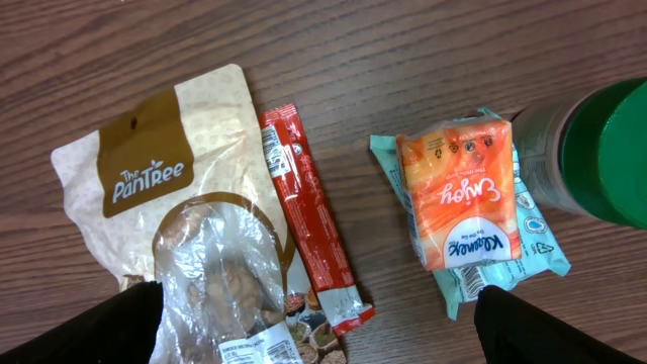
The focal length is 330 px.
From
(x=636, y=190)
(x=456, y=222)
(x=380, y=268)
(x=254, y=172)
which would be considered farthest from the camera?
(x=380, y=268)

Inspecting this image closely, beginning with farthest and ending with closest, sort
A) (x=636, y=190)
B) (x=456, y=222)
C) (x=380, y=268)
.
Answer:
(x=380, y=268) → (x=456, y=222) → (x=636, y=190)

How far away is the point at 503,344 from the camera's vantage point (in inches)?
3.20

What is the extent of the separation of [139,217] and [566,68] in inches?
11.19

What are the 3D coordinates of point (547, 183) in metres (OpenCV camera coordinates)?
(0.116, 0.001, 0.166)

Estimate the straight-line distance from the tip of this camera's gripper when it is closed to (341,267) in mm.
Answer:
119

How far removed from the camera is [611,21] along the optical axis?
0.203m

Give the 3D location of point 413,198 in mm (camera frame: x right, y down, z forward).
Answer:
(48, 9, 169)

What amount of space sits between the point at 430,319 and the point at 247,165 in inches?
6.38

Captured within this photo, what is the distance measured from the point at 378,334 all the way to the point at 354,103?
0.160 m

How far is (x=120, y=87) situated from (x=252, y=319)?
0.180 m

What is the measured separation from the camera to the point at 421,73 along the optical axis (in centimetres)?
21.2

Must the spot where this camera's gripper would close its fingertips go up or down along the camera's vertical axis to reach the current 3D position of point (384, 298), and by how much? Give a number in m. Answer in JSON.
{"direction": "down", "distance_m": 0.047}

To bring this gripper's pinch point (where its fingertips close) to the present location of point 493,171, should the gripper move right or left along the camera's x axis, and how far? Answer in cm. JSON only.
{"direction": "right", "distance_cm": 8.5}

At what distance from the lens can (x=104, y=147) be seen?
0.712 ft

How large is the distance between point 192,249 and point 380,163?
0.128 metres

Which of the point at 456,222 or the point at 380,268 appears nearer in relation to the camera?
the point at 456,222

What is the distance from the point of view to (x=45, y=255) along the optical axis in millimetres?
238

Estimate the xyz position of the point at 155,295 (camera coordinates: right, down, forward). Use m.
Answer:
(-0.047, 0.033, 0.093)

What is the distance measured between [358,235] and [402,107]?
0.090 m

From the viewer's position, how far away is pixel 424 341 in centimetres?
22.8

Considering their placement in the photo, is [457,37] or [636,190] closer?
[636,190]

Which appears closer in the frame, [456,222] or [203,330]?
[456,222]

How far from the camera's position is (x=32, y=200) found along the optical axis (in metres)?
0.235

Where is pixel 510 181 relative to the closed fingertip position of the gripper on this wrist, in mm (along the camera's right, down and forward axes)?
(93, -34, 64)

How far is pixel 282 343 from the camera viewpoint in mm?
210

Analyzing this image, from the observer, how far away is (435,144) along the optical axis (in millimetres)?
159
